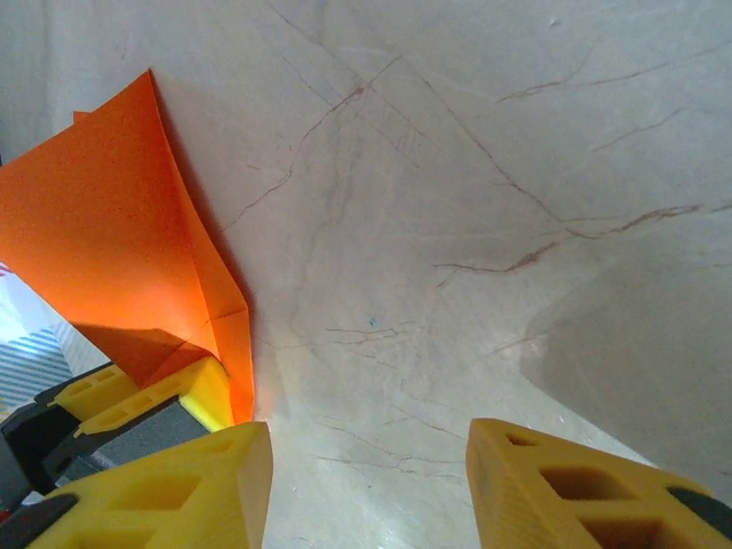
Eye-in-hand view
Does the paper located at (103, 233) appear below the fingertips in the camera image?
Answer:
No.
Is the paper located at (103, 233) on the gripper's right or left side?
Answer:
Left.
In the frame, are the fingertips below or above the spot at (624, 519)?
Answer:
Above.
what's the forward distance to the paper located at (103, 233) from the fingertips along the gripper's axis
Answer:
97 millimeters.
